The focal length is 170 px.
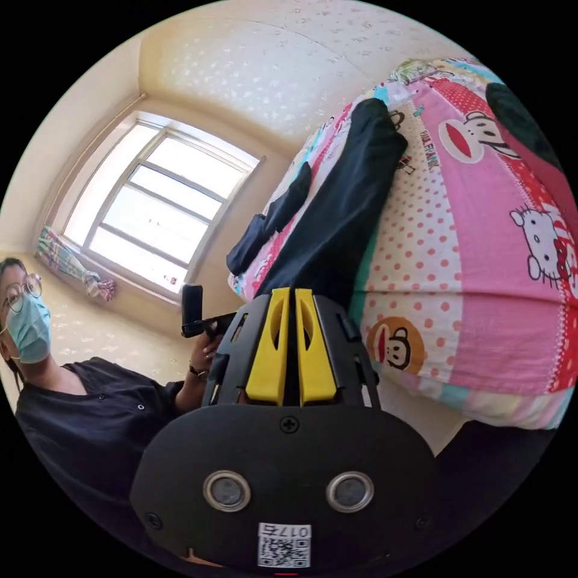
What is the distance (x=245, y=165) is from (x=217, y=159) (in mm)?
358

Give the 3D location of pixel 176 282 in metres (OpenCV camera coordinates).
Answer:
(-1.114, -0.137, 1.437)

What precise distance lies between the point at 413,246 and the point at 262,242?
68.3cm

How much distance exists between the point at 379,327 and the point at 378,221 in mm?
174

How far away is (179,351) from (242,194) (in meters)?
1.609

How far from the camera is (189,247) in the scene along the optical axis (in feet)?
5.088

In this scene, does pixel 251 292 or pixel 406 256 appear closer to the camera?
pixel 406 256

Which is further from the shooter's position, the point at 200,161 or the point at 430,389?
the point at 200,161

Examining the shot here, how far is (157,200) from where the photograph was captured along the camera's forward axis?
1308 mm

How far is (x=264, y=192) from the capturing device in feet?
5.172

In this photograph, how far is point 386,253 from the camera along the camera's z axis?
7.99 inches

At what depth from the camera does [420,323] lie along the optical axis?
0.138 metres

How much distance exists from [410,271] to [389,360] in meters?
0.104

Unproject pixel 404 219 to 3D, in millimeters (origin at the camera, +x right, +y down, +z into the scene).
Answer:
(164, -110, 196)

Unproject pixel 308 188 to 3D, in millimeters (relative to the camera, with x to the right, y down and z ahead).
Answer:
(71, -421, 582)

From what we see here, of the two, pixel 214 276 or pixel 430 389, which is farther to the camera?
pixel 214 276

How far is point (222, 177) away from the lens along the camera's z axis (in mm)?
1610

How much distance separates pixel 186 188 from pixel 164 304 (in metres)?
1.278

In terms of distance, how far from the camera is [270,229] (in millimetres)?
649

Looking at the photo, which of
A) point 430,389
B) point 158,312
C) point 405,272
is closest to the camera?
point 430,389

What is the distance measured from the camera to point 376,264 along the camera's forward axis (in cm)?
21.0

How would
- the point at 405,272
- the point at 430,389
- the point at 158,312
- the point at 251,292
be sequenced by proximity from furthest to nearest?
the point at 158,312 > the point at 251,292 > the point at 405,272 > the point at 430,389

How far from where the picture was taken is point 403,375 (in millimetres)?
150
